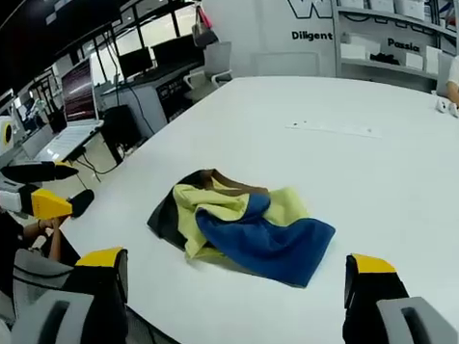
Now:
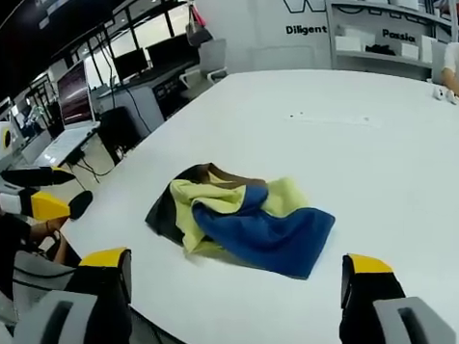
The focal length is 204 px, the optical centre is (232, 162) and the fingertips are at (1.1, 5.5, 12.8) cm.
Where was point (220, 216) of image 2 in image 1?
[223, 223]
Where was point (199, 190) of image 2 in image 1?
[202, 196]
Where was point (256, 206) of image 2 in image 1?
[258, 215]
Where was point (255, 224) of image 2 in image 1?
[256, 233]
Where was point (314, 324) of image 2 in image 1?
[314, 330]
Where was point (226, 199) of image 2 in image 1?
[229, 207]
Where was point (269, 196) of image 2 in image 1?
[271, 204]
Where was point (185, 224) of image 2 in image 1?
[187, 229]
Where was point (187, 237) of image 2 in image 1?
[190, 243]
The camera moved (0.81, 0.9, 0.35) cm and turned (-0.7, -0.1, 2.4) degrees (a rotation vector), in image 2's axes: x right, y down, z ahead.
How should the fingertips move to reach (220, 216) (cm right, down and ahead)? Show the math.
In image 1: (223, 223)
Lens distortion: small
Without the rotation = (223, 223) rotated by (0.7, 0.1, -2.4) degrees = (226, 221)
Parallax in x = 226 - 220 = 6 px, too small to triangulate
Estimated depth: about 29.3 cm
Right of the camera: about -1.8 cm
Down from the camera: about 8.0 cm
From the fingertips = (right, down, depth) - fingertips = (-1.8, 8.0, 29.3) - (1.1, 5.5, 12.8) = (-2.9, 2.5, 16.5) cm
Between the fingers? no
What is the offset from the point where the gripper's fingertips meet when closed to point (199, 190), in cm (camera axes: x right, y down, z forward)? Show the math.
In image 1: (202, 196)
Lens distortion: small
Without the rotation = (202, 196) rotated by (0.7, 0.1, -2.4) degrees = (204, 195)
Parallax in x = 204 - 199 = 5 px, too small to triangulate
Estimated depth: about 34.7 cm
Right of the camera: about -5.8 cm
Down from the camera: about 4.9 cm
From the fingertips = (right, down, depth) - fingertips = (-5.8, 4.9, 34.7) - (1.1, 5.5, 12.8) = (-6.9, -0.6, 21.9) cm
Between the fingers? no
